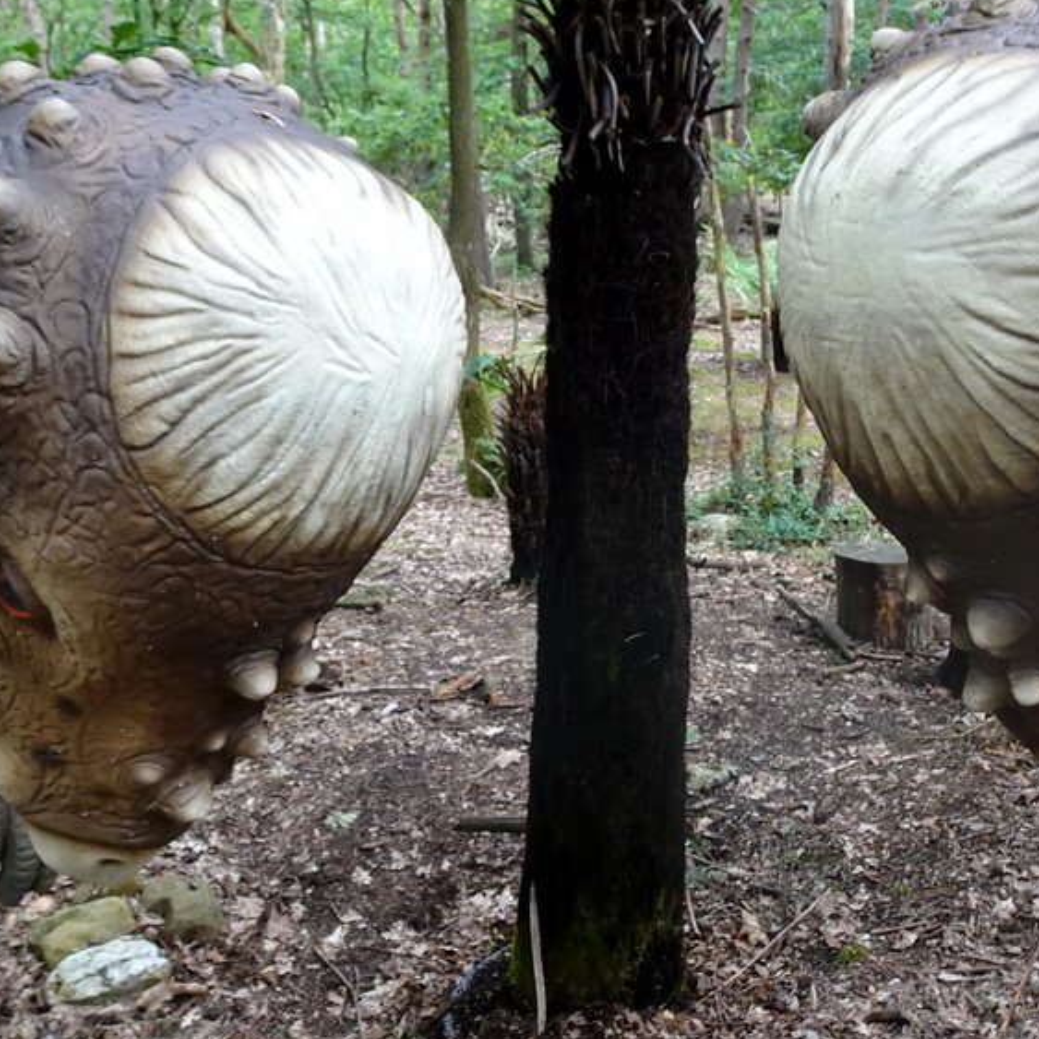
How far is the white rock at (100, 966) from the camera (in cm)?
317.9
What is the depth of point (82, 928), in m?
3.346
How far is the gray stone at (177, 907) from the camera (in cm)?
341.2
